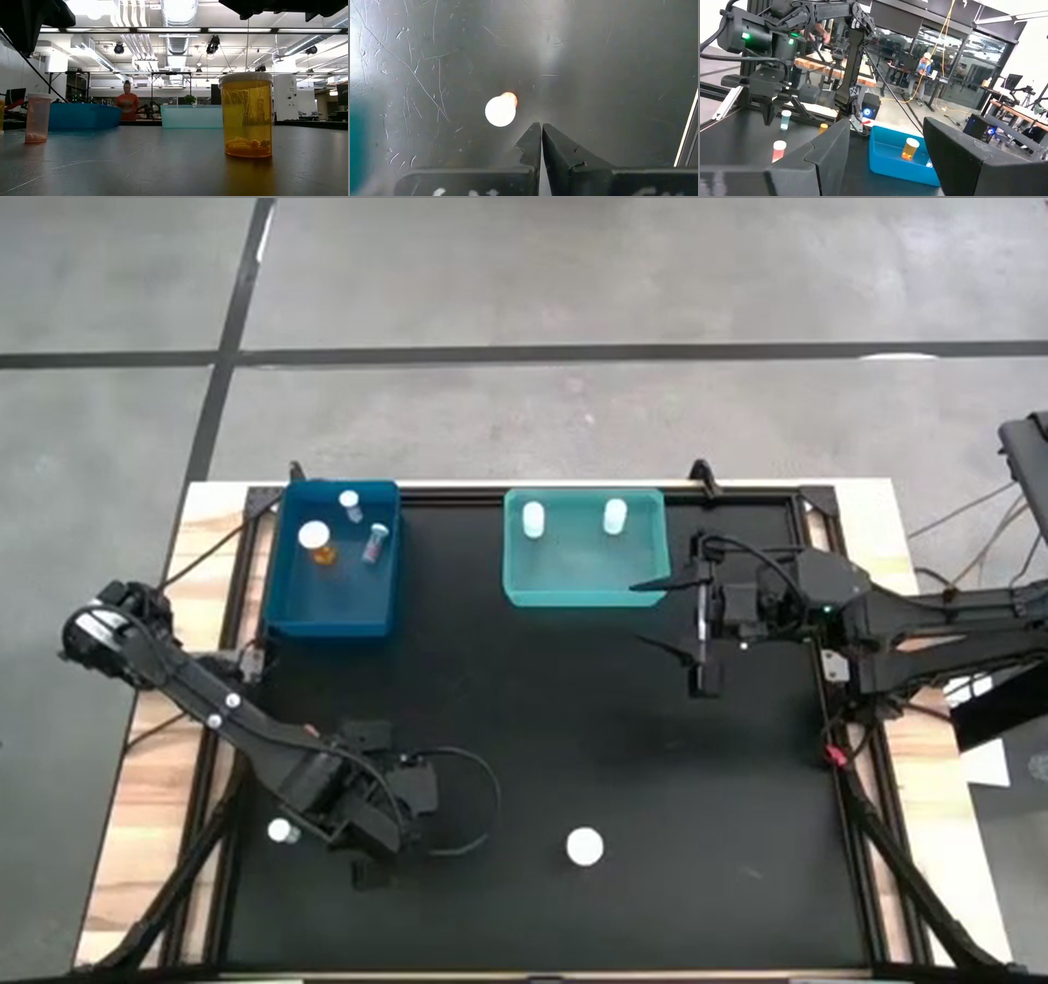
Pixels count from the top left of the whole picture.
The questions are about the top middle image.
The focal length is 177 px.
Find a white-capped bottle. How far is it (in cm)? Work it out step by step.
Location: (499, 110)
Endpoints: (496, 96), (509, 124)
Size in the image = √((509 − 496)² + (124 − 96)²) = 31 px
Actual size ≈ 2.8 cm
Distance from the camera = focal length × actual size ÷ size in the image = 177 × 2.8 ÷ 31 = 16.0 cm
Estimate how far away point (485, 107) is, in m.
0.22
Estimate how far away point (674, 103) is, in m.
0.22
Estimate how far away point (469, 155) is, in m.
0.23
